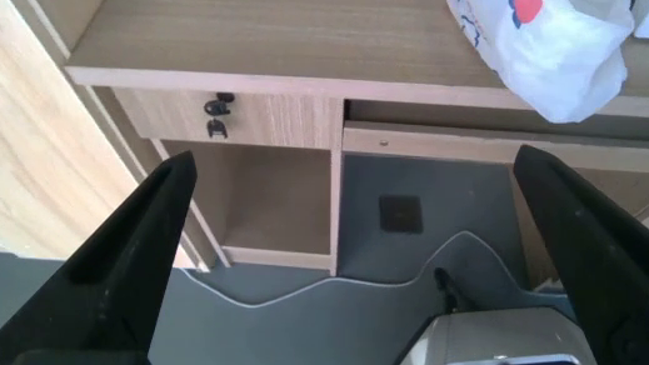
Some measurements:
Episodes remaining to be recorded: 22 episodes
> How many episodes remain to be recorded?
22 episodes
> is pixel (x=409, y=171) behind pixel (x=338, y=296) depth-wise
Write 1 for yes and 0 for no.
1
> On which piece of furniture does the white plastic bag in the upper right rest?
On the wooden desk
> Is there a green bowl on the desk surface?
No, there is no green bowl on the desk surface.
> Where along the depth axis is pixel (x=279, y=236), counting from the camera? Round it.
Roughly 102 cm.
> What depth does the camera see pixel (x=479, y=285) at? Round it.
Roughly 108 cm.
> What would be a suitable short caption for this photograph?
Gripper above a wooden desk and grey floor
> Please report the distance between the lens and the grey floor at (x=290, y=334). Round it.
Roughly 101 cm.
